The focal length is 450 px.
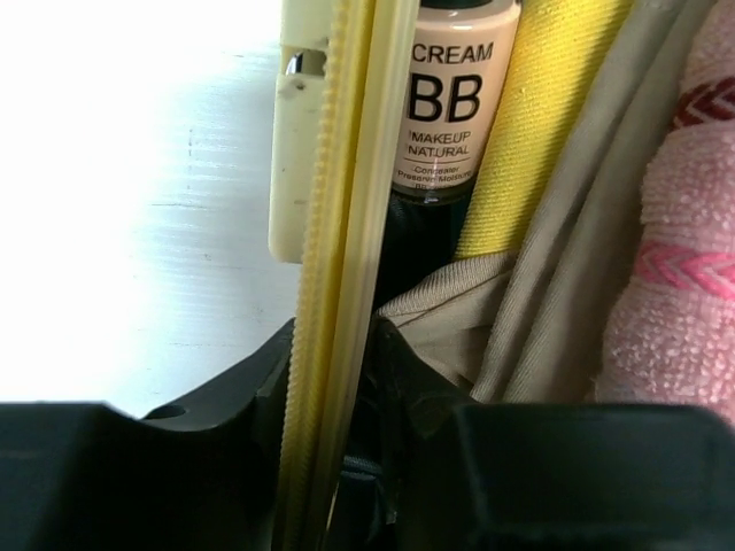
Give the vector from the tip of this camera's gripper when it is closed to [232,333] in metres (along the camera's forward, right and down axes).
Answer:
(0.050, -0.051, 0.007)

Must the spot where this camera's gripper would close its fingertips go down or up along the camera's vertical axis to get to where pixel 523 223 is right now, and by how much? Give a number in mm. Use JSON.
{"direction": "up", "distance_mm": 34}

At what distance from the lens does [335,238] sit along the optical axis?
7.6cm

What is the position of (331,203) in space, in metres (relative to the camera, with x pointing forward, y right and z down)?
(0.074, -0.004, -0.012)

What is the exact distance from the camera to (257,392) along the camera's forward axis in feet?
0.283

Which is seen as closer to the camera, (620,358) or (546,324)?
(620,358)

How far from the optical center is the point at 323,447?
0.283 feet

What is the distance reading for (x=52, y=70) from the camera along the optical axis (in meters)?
0.147

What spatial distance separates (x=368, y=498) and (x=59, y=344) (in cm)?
14.5

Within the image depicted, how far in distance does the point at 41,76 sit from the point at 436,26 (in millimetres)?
132

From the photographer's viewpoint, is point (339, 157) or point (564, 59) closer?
point (339, 157)

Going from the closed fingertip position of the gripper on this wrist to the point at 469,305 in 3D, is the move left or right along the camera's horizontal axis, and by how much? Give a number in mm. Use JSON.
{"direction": "right", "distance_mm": 43}

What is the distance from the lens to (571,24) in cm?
11.3

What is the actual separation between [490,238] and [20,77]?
163 millimetres

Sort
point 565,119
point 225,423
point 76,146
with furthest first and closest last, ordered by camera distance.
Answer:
1. point 76,146
2. point 565,119
3. point 225,423

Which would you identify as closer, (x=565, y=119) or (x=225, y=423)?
(x=225, y=423)

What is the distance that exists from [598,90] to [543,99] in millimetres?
17

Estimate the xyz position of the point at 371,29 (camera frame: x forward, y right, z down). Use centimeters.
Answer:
(6.7, 0.2, -3.8)

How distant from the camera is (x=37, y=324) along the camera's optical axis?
0.186 meters

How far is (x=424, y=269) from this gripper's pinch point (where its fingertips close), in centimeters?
3.8

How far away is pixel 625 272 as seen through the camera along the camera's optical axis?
0.428 ft

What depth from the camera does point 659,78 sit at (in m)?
0.118

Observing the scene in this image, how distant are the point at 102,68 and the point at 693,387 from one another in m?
0.193

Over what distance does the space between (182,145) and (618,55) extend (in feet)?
0.463

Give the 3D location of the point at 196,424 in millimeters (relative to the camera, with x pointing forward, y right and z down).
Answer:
(65, -23, 21)

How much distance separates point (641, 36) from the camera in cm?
11.8

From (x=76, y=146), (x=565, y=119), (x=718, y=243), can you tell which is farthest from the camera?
(x=76, y=146)
